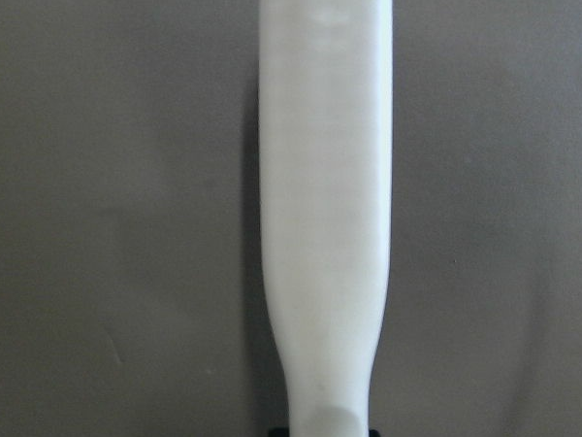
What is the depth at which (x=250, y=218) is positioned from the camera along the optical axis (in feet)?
0.707

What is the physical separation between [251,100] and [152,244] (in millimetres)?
83

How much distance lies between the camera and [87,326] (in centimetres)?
21.8

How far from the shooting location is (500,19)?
20.9 cm

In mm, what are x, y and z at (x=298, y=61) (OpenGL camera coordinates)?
(2, 42, -118)

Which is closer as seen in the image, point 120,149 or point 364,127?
point 364,127

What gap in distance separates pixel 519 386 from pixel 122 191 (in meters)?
0.217

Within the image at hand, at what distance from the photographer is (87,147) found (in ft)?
0.689

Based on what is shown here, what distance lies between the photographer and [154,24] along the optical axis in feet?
0.675

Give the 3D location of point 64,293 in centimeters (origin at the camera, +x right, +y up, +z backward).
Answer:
(-11.0, -3.6, -21.6)

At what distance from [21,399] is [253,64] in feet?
0.652

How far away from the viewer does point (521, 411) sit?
22.7cm

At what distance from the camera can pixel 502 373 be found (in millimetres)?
225

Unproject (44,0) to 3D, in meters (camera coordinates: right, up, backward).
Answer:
(-0.114, 0.100, -0.203)

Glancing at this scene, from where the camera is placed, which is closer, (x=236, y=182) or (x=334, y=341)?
(x=334, y=341)

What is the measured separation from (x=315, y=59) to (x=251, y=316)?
0.454 ft

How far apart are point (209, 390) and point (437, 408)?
0.375ft

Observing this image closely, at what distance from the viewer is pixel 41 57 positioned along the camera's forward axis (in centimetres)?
20.6

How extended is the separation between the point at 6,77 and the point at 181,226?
0.350 feet

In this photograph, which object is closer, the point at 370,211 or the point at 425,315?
the point at 370,211

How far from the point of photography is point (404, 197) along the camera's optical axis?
21.6 centimetres
